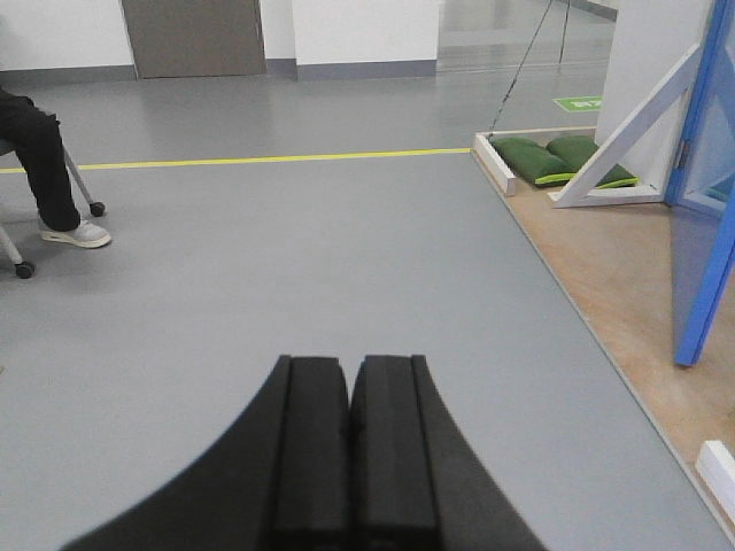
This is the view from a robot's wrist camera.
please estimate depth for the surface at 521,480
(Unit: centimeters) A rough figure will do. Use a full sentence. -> The surface at 521,480 appears at a camera distance of 114 cm.
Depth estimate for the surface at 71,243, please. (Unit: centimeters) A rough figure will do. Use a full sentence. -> The distance between the lens and the surface at 71,243 is 207 cm.
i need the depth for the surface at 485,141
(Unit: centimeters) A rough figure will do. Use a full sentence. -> Along the camera's viewing axis, the surface at 485,141 is 258 cm out.
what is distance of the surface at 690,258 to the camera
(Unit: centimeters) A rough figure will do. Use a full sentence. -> The camera sees the surface at 690,258 at a depth of 150 cm.
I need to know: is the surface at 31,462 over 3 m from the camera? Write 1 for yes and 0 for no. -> 0
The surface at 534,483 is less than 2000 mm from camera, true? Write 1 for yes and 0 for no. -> 1
